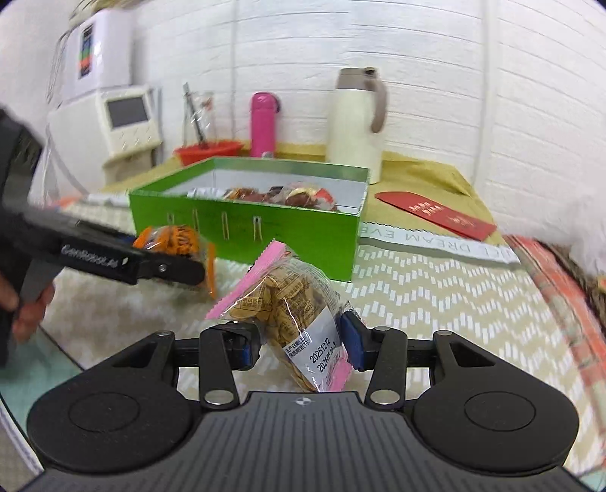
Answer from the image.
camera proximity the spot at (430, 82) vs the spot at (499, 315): the spot at (499, 315)
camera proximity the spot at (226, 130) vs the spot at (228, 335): the spot at (228, 335)
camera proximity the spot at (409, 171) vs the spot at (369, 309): the spot at (369, 309)
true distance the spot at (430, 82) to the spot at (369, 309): 60.4 cm
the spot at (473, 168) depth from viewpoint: 60.9 cm
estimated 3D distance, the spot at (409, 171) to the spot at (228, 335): 65.4 cm
